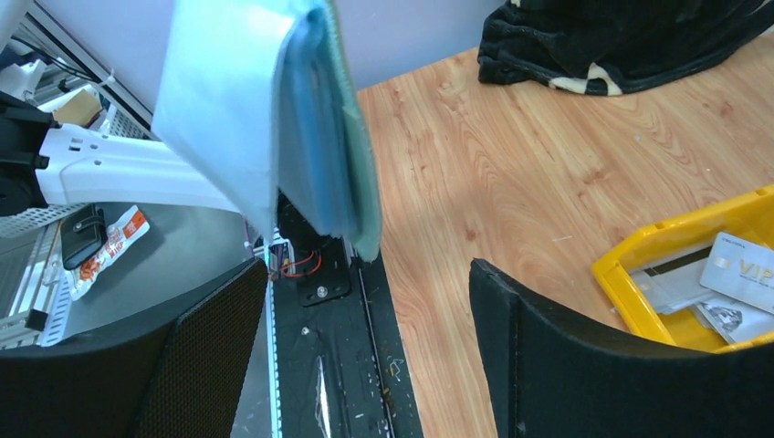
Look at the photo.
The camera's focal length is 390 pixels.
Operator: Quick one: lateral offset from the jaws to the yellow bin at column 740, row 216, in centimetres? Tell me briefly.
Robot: Maybe 33.5 cm right.
